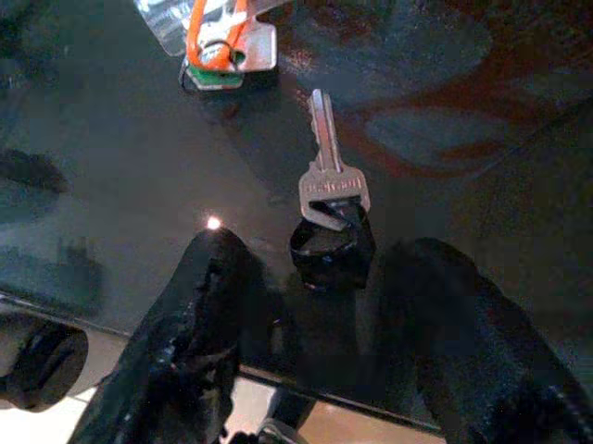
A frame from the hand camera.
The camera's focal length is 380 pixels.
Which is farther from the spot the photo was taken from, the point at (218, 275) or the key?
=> The key
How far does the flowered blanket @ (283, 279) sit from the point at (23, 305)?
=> I don't see the flowered blanket anywhere in the frame.
